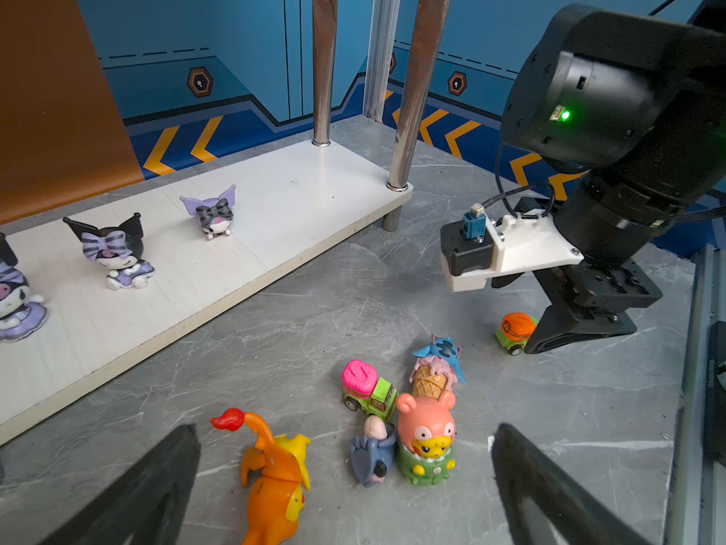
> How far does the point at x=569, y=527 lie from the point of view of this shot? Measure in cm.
7
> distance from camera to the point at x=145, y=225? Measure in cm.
31
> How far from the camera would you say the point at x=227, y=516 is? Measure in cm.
21
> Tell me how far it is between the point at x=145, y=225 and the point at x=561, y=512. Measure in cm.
38
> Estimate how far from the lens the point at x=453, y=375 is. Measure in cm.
28
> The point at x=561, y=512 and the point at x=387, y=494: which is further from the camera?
point at x=387, y=494
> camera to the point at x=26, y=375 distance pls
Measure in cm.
20
